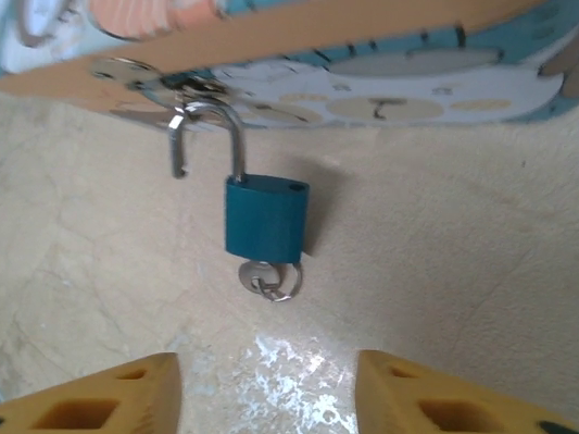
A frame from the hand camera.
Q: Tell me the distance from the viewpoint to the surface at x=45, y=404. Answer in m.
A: Approximately 0.068 meters.
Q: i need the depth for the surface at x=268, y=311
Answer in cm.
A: Approximately 14.4 centimeters.
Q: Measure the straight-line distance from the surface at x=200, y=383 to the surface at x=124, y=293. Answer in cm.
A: Approximately 6.3 centimeters.
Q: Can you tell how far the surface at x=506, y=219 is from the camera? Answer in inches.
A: Approximately 4.1 inches.
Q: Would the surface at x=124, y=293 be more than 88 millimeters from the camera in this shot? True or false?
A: True.
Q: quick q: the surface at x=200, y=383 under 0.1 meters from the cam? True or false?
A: False.
